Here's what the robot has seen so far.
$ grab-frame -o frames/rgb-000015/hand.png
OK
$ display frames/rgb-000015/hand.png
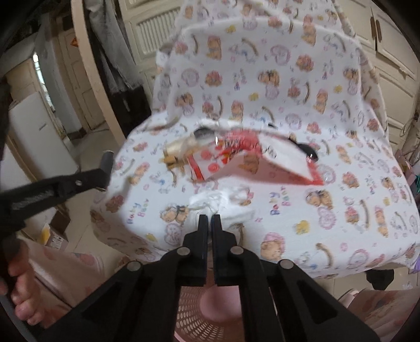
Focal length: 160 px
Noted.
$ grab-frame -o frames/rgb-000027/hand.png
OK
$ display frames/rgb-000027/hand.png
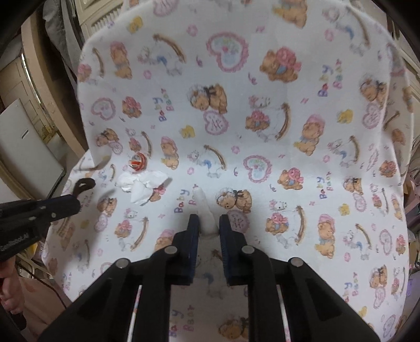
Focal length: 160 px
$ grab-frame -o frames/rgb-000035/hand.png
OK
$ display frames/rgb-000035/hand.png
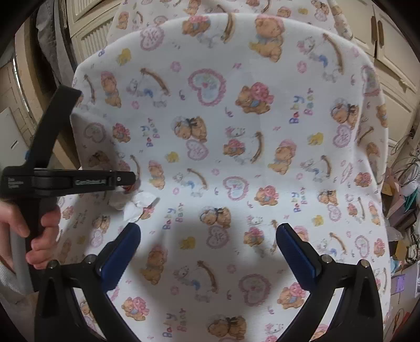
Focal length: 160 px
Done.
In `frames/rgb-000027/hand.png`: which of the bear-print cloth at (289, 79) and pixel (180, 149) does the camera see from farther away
Pixel (180, 149).

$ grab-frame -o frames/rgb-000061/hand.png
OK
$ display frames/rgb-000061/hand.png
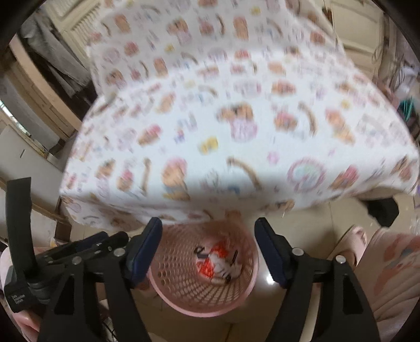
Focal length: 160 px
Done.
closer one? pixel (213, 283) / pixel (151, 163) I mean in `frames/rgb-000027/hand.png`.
Pixel (213, 283).

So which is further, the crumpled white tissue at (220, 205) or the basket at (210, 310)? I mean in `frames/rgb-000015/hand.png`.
The basket.

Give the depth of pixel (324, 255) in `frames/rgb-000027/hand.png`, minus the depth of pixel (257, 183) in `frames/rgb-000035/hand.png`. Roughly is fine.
-89 mm.

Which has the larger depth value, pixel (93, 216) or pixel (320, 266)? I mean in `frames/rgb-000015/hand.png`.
Pixel (93, 216).

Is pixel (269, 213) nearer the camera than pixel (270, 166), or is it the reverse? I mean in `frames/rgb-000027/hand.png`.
Pixel (269, 213).

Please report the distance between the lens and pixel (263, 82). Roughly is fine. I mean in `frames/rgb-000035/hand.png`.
Approx. 113 mm.

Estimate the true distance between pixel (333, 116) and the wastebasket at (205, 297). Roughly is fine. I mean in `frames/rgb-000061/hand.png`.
Approx. 435 mm.

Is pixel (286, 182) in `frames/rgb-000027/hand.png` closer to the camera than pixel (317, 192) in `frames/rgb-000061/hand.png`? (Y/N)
N.

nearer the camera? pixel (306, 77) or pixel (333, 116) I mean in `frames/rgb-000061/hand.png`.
Pixel (333, 116).

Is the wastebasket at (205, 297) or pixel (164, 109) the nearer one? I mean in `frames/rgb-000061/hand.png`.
Pixel (164, 109).

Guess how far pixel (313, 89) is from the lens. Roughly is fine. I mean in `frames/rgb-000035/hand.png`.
Approx. 104 mm.

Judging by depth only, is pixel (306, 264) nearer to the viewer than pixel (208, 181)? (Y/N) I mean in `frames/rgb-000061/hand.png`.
Y.

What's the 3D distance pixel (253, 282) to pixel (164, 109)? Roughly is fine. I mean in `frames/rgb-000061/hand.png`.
Approx. 316 mm.

